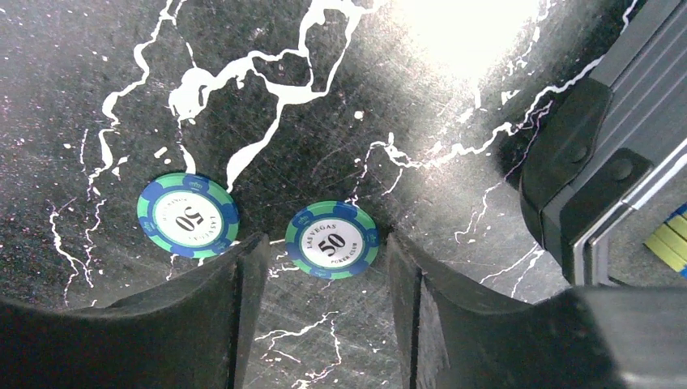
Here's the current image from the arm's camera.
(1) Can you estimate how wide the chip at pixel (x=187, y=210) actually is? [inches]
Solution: 1.6 in
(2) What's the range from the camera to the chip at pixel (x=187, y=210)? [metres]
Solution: 0.140 m
